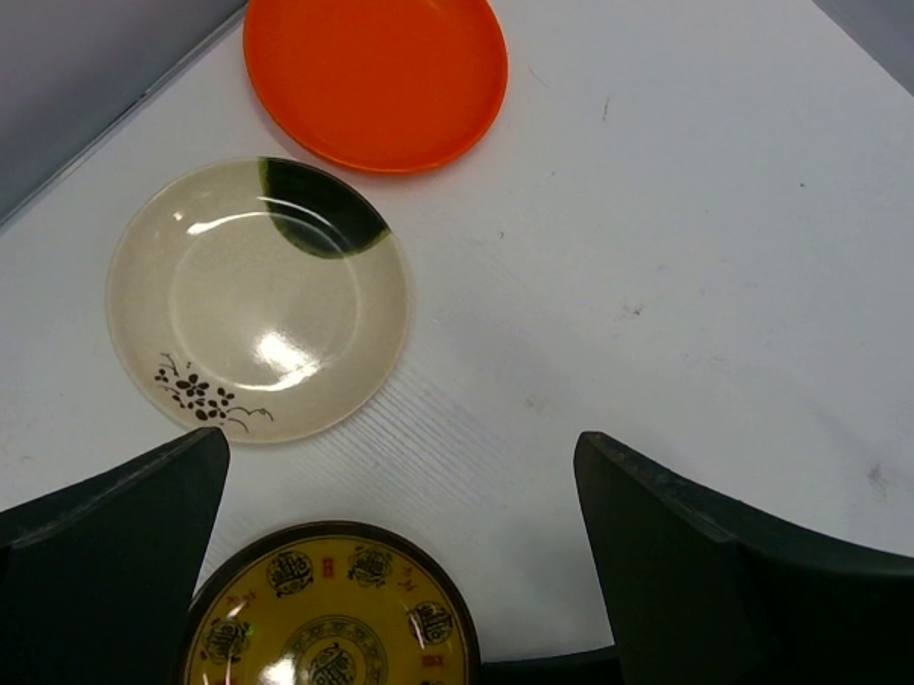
To widen the gripper's gap from the orange plate near (376, 76), is a move to the left or to the right needed?
right
With respect to the image's vertical axis, is the orange plate near (376, 76) displaced down or up from the cream plate near (259, 299)?
up
Is the cream plate near (259, 299) positioned to the right of the end effector?
no
Does pushing the gripper 60 mm ahead make its fingertips undershoot the cream plate near (259, 299)?
yes
